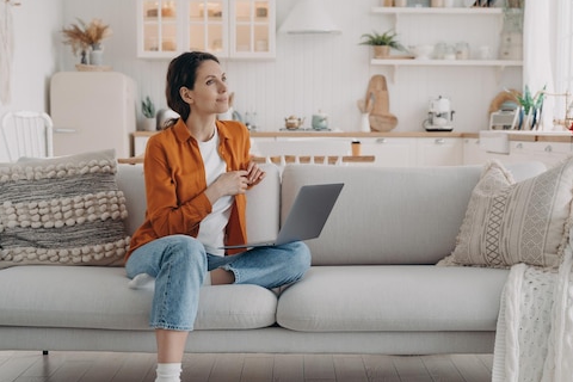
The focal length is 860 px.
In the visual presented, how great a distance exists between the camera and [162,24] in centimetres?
714

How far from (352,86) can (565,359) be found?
5.27 m

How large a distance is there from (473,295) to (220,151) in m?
0.98

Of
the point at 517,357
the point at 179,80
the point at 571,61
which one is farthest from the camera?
the point at 571,61

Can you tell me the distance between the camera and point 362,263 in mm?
3150

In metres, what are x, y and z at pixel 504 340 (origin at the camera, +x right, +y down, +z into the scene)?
(0.63, 0.44, 2.48)

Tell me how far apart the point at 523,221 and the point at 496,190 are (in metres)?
0.24

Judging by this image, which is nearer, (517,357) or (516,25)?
(517,357)

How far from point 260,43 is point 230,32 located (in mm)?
263

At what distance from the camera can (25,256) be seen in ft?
9.92

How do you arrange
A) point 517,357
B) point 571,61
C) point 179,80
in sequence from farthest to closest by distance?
point 571,61 → point 179,80 → point 517,357

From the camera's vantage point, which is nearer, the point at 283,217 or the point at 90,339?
the point at 90,339

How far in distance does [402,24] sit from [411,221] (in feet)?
15.0

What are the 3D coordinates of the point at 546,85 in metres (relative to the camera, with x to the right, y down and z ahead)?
(2.00, -0.82, 6.58)

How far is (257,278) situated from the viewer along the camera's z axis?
2.69 metres

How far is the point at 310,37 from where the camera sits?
24.5 feet

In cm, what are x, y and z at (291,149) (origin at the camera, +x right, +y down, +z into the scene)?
(3, -21, 435)

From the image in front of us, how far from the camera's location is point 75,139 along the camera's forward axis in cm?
661

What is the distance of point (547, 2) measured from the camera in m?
6.74

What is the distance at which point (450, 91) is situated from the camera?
24.4ft

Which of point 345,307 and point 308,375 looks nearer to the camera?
point 345,307

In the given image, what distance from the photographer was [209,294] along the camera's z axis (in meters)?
2.59

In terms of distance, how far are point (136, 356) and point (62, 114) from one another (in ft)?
11.9
